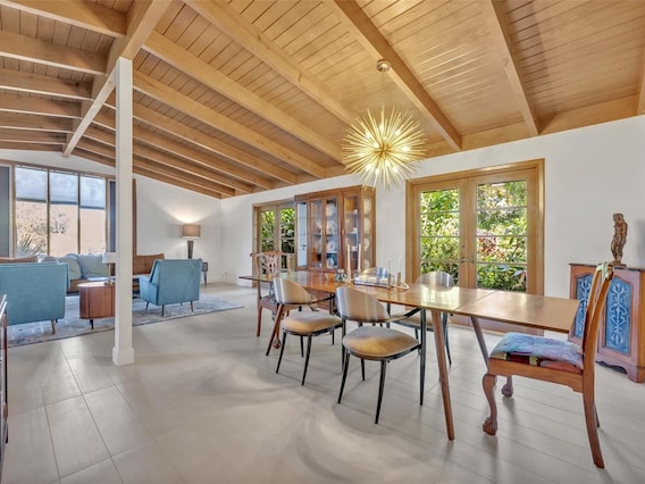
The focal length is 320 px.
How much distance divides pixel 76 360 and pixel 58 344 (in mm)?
693

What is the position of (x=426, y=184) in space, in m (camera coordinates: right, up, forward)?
(1.47, 0.81, 4.50)

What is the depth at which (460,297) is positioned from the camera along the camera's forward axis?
2.24 metres

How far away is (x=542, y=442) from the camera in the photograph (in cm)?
176

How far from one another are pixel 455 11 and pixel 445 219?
255 centimetres

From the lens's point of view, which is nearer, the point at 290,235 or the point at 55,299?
the point at 55,299

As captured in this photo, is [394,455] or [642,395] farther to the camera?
[642,395]

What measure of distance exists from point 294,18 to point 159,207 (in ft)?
20.6

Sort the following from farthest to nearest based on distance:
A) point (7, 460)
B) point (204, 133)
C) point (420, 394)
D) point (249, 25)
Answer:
point (204, 133) → point (249, 25) → point (420, 394) → point (7, 460)

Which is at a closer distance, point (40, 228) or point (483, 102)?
point (483, 102)

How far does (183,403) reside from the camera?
7.13 feet

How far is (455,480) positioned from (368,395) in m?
0.86

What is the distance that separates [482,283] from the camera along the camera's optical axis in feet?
13.3

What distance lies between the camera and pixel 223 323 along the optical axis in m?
4.25

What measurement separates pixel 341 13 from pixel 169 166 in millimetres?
5390

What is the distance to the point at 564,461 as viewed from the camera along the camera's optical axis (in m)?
1.60

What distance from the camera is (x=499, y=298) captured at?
7.13ft

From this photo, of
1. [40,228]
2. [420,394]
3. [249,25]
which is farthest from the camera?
[40,228]

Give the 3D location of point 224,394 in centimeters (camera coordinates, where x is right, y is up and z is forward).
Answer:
(-71, -111, 230)

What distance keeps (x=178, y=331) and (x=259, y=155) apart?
3.32 m

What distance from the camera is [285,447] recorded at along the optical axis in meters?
1.72

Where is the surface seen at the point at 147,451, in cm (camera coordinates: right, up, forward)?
(-93, -111, 168)

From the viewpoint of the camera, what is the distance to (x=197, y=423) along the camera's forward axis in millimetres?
1938
